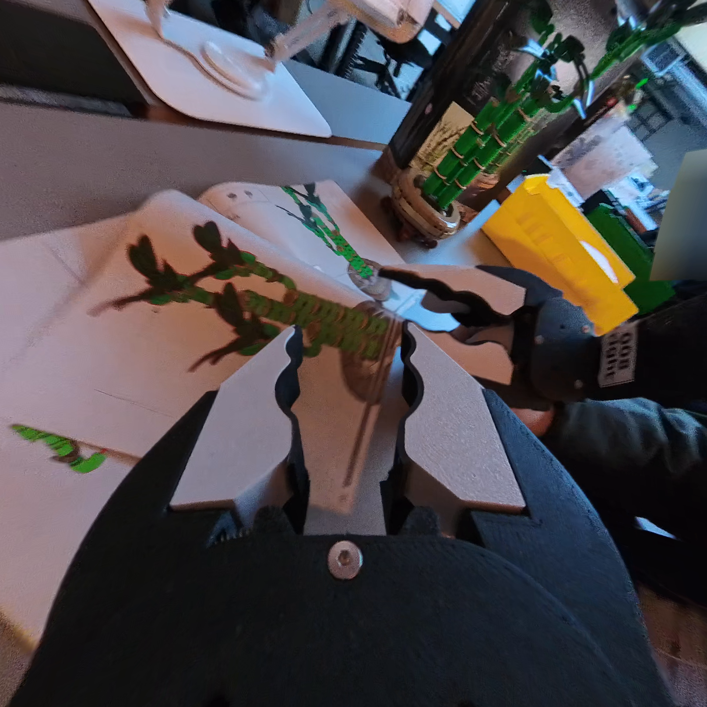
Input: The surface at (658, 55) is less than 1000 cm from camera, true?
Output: Yes
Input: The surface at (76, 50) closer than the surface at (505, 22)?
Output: Yes
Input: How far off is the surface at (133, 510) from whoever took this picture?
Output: 6.2 cm
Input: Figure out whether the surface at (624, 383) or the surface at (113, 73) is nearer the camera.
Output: The surface at (624, 383)
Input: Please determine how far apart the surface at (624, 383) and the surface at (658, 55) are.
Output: 783.6 cm
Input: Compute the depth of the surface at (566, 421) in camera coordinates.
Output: 27.3 cm
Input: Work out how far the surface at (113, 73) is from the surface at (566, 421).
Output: 50.1 cm
